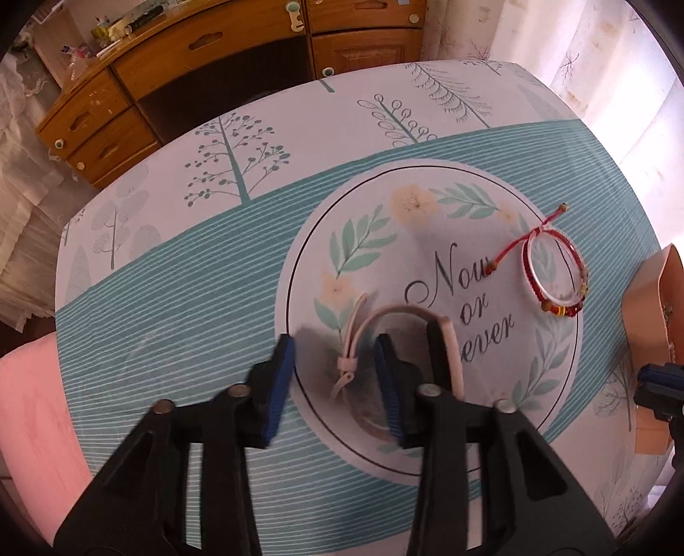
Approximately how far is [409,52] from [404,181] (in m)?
0.74

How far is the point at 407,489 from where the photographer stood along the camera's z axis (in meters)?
0.10

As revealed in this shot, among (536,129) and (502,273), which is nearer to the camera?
(502,273)

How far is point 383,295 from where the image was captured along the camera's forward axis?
5.45 inches

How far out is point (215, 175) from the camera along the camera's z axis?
6.88 inches

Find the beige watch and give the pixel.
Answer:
(398, 342)

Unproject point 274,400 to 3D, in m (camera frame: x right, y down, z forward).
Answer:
(-0.020, 0.044, 0.078)

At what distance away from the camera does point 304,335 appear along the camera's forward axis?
13.4 cm

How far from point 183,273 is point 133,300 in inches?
2.01

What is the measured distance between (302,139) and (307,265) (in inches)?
3.98

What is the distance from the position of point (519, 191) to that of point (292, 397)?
20.5 cm

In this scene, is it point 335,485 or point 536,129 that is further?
point 536,129

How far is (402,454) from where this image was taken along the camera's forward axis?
109 mm

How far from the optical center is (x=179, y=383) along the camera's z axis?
5.03 inches

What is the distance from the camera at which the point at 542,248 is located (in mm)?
140

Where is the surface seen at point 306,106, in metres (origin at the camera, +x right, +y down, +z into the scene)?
(-0.024, -0.139, 0.194)

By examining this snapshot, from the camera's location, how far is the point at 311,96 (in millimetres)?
199

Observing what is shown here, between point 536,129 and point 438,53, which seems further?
point 438,53
